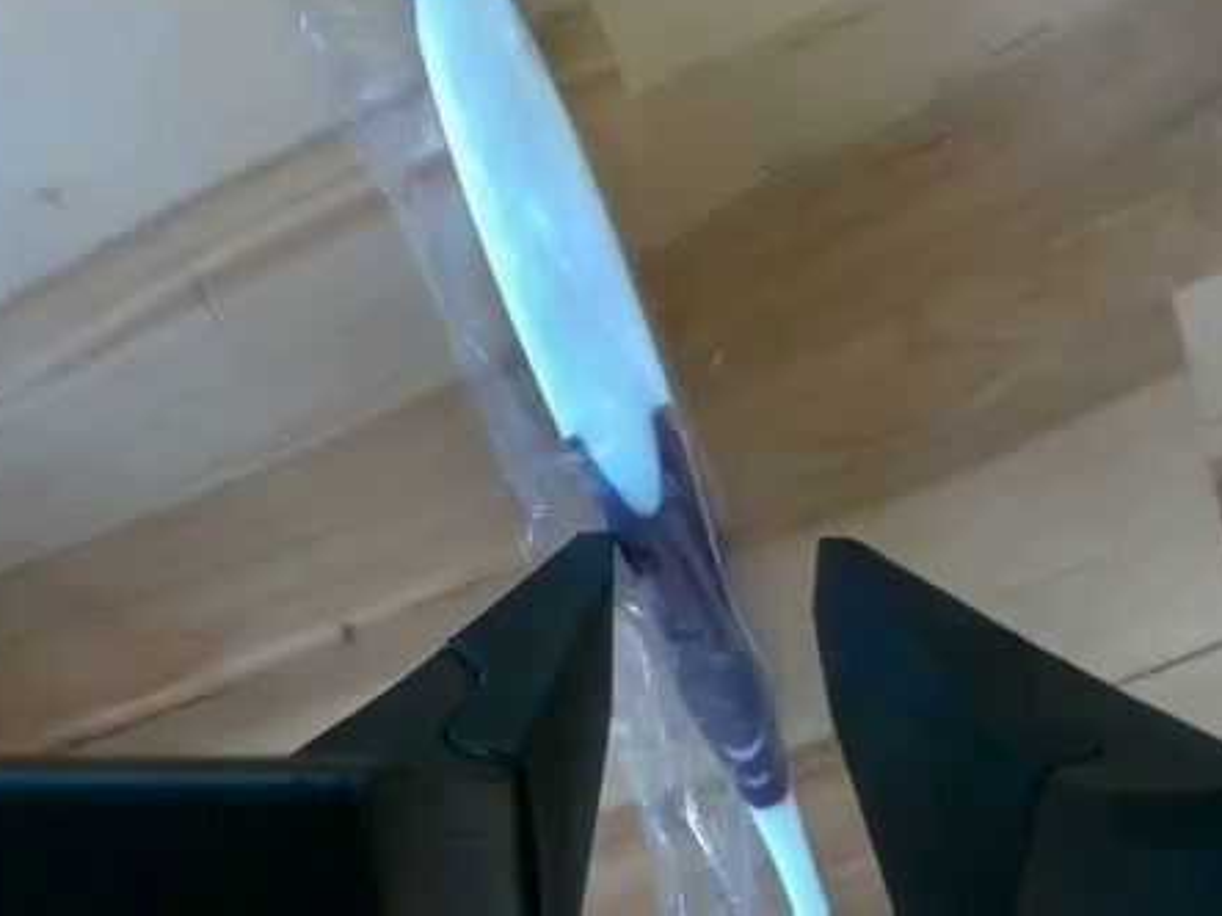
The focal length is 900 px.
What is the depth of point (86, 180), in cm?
9.9
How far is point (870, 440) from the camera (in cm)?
10.9
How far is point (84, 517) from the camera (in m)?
0.12
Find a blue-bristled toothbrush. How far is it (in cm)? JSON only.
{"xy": [539, 211], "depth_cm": 9.3}
